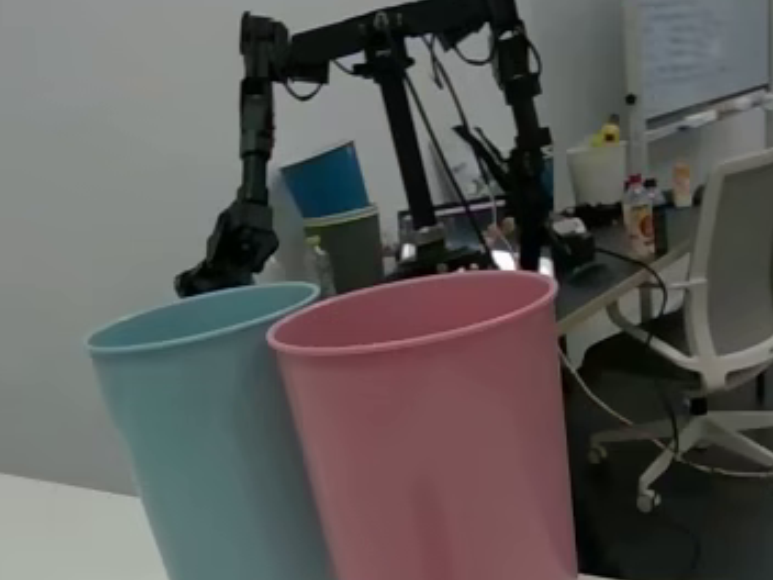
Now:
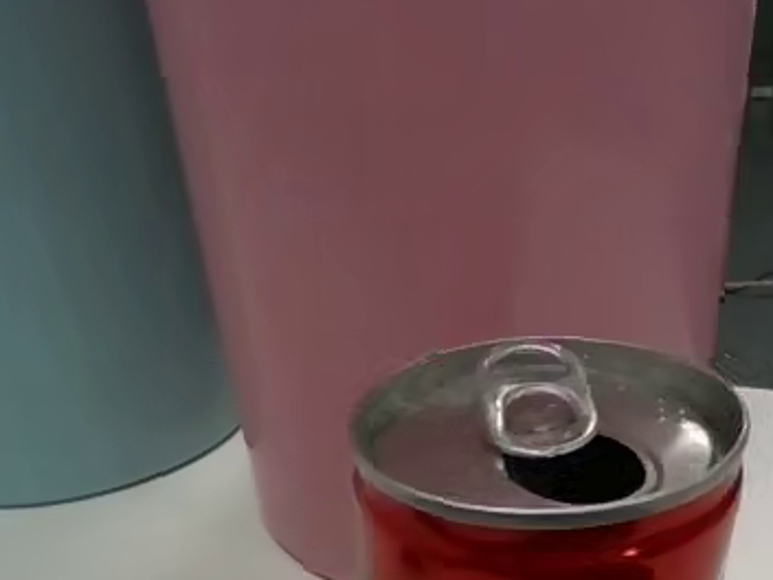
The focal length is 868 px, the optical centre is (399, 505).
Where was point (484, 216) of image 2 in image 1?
[422, 548]
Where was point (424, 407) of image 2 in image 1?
out of view
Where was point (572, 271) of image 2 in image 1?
[464, 566]
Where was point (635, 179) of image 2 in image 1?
[487, 531]
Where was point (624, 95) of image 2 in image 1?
[474, 504]
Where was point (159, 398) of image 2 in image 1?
out of view
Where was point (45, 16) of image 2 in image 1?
[260, 431]
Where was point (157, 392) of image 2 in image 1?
out of view
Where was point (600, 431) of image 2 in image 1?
out of view
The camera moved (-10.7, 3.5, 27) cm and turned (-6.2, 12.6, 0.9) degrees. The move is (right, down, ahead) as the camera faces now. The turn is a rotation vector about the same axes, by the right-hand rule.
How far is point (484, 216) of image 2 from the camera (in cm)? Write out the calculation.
Match in image 1: (422, 548)
Lens distortion: small
Corrected for the turn = (422, 548) rotated by (6.2, -12.6, -0.9) degrees = (229, 455)
Disparity in x = 229 - 484 = -255 px
Pixels from centre = 229 - 399 = -170 px
Depth = (focal length · move right - pixels from centre · move ahead) / disparity = (868 · (-10.7) - (-170) · 27) / (-255) = (-9287.6 - (-4590)) / (-255) = -4697.6 / (-255) = 18.4 cm
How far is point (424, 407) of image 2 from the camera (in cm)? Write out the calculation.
Match in image 1: out of view, so can't triangulate
Depth ≈ 12.5 cm
